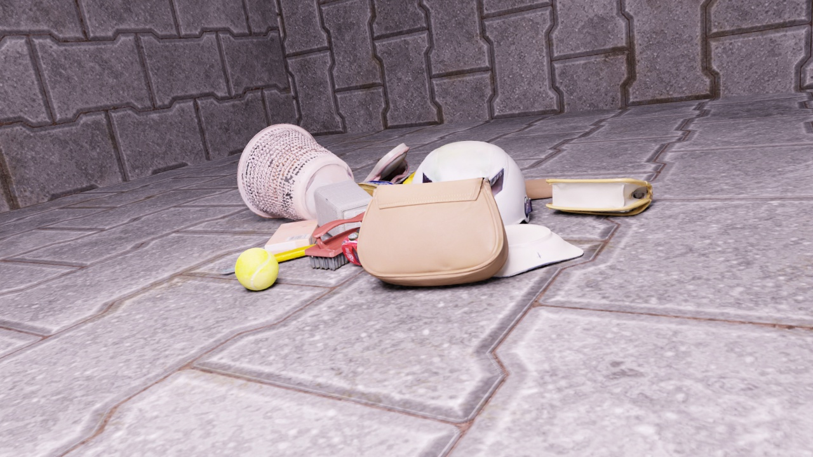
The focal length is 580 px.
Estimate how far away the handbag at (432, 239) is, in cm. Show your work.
Edge pixels: (357, 239), (506, 239)
True size ~ 20.8 cm
Apparent size = 506 - 357 = 149 px
Distance from the camera = focal length * true size / apparent size = 580 * 20.8 / 149 = 81.0 cm
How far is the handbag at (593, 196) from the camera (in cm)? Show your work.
Edge pixels: (551, 196), (652, 196)
True size ~ 18.4 cm
Apparent size = 652 - 551 = 101 px
Distance from the camera = focal length * true size / apparent size = 580 * 18.4 / 101 = 105.7 cm
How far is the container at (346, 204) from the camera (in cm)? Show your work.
Edge pixels: (314, 197), (372, 197)
True size ~ 11.1 cm
Apparent size = 372 - 314 = 58 px
Distance from the camera = focal length * true size / apparent size = 580 * 11.1 / 58 = 111.0 cm
